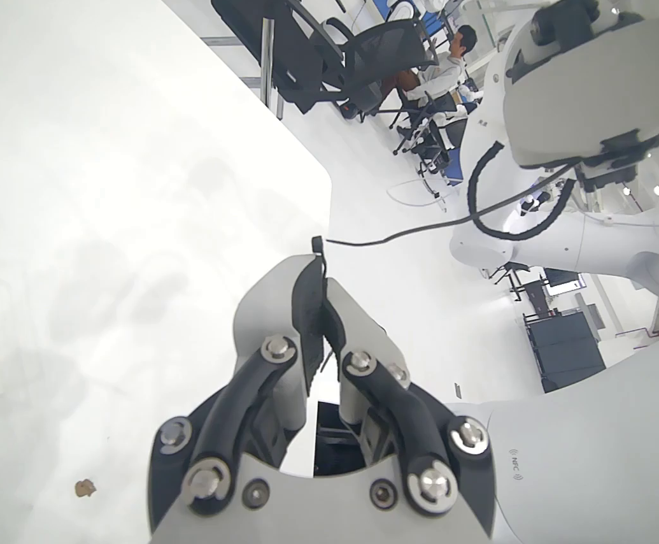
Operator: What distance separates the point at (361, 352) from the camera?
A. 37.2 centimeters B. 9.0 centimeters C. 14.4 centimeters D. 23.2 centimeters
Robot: B. 9.0 centimeters
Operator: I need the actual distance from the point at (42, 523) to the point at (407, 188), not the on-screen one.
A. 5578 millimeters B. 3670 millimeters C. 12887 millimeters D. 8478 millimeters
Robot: B. 3670 millimeters
